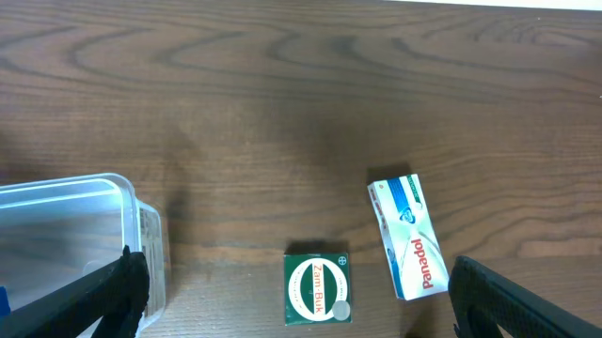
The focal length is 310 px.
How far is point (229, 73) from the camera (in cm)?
36.8
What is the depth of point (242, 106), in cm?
35.8
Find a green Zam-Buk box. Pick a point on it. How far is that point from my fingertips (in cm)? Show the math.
Where the fingertips would meet: pixel (297, 279), depth ≈ 9.5 cm
Green Zam-Buk box: pixel (316, 271), depth ≈ 29.0 cm
Forward = object depth - fingertip depth = 29.0 - 9.5 = 19.5 cm
Right of the fingertips ≈ 1.8 cm
Down from the fingertips ≈ 6.4 cm
Total distance = sqrt(forward^2 + right^2 + down^2) = sqrt(19.5^2 + 1.8^2 + 6.4^2) = 20.6 cm
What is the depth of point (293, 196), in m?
0.335
